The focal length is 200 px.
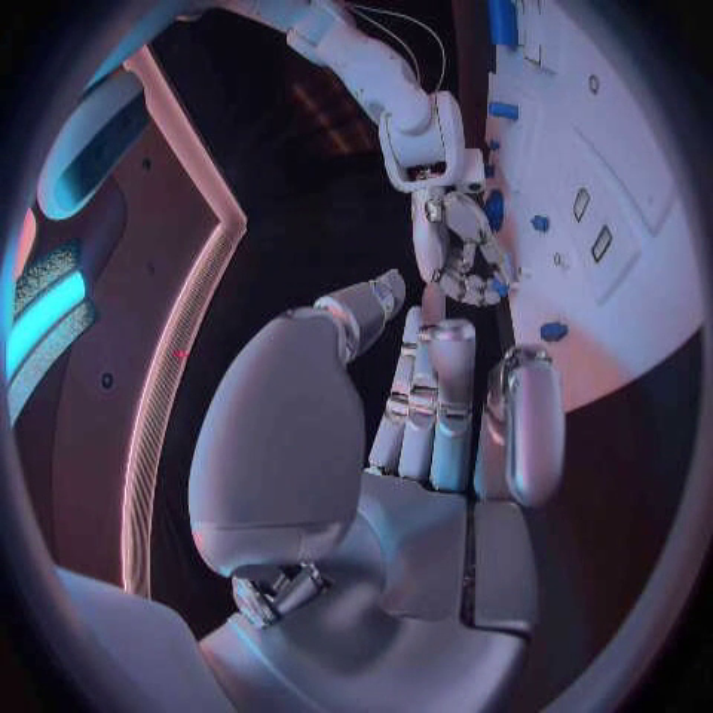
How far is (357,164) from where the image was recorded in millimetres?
1153

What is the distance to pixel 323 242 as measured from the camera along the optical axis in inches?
40.77

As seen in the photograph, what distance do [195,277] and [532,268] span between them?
1.749 m

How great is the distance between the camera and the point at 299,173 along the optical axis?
1.250 m

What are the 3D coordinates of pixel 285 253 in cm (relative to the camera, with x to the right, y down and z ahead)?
(-45.4, -49.1, 111.5)

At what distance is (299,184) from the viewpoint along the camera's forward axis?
4.306ft

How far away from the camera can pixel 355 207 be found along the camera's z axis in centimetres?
106.0

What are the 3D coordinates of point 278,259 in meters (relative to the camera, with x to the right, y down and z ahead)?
(-0.503, -0.466, 1.120)

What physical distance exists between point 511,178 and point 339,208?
1093 mm

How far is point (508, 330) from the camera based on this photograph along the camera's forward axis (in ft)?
0.889

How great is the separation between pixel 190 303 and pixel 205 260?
0.286 metres

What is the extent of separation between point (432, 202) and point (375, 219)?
0.904 m

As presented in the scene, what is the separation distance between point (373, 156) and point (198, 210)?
4.143ft

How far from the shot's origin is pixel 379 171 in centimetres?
112.6

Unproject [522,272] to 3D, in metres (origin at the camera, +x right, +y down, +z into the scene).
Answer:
(0.220, -0.090, 0.216)

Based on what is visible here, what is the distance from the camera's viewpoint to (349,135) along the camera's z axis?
102.1cm

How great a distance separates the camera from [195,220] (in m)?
1.031
